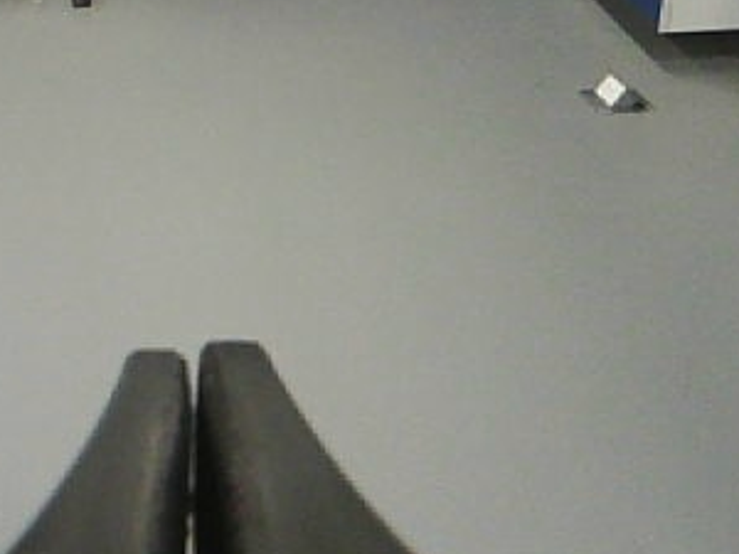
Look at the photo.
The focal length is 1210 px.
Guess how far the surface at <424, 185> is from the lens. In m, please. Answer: 2.17 meters
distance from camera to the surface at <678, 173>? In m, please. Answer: 2.25 meters
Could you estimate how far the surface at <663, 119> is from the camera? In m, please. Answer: 2.43 meters
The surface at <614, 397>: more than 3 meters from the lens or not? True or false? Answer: False
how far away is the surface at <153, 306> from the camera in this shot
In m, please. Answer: 1.81 meters
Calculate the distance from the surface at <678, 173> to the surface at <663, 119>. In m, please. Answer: 0.22 meters
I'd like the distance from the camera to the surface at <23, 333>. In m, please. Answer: 1.74 meters
